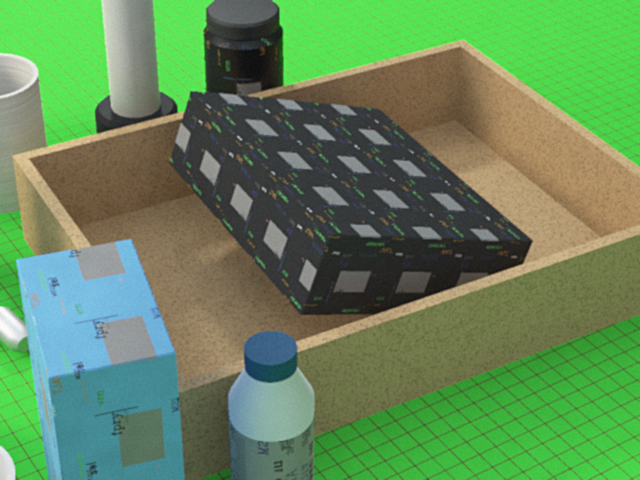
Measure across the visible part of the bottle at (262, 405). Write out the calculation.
Physical size: about 4.8 cm
Edges: (229, 405), (313, 405)
Size in the image = 313 - 229 = 84 px
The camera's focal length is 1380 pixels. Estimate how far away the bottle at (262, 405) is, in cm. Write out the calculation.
Depth = focal length * physical size / size in the image = 1380 * 4.8 / 84 = 78.9 cm
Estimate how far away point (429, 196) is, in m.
0.978
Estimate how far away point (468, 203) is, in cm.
99.0
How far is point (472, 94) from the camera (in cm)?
117.8
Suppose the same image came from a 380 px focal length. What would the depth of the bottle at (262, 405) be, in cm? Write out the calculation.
Depth = focal length * physical size / size in the image = 380 * 4.8 / 84 = 21.7 cm
